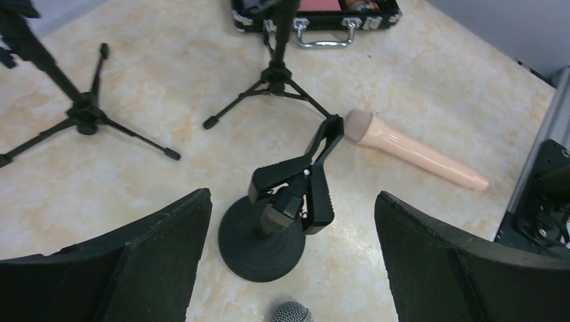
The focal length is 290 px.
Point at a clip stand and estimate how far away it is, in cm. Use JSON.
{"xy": [260, 251], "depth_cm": 34.7}
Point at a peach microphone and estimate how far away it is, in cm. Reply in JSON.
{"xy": [367, 129], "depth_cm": 40.7}
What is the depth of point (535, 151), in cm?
50.1
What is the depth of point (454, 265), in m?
0.075
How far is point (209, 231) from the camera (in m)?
0.363
